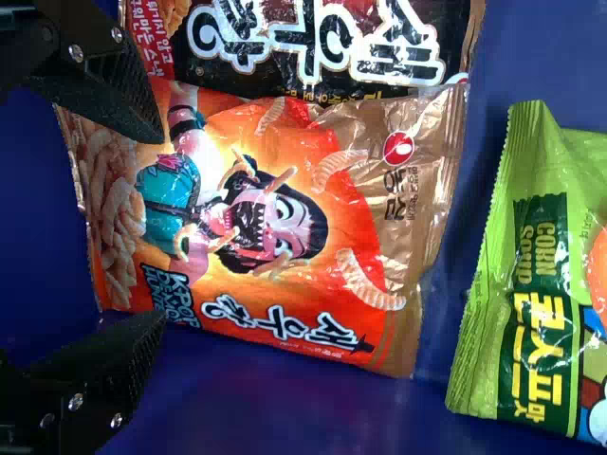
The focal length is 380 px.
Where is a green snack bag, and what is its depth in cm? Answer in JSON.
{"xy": [540, 284], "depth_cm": 17.2}
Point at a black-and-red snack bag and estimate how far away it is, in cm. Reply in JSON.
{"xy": [322, 43], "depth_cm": 18.2}
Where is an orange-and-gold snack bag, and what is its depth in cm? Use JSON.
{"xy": [274, 228], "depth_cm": 19.0}
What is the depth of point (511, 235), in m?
0.18
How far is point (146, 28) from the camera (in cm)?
19.8
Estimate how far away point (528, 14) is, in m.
0.20
